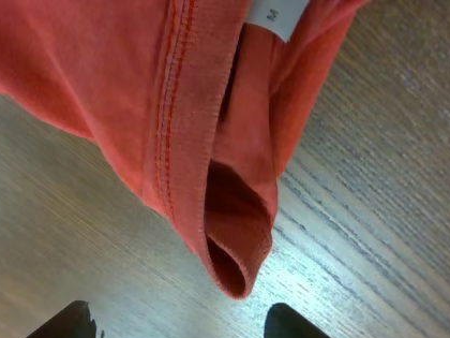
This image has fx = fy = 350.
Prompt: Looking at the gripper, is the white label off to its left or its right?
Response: right

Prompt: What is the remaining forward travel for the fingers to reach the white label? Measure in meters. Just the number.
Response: 0.031

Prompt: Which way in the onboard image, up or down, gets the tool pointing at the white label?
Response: up

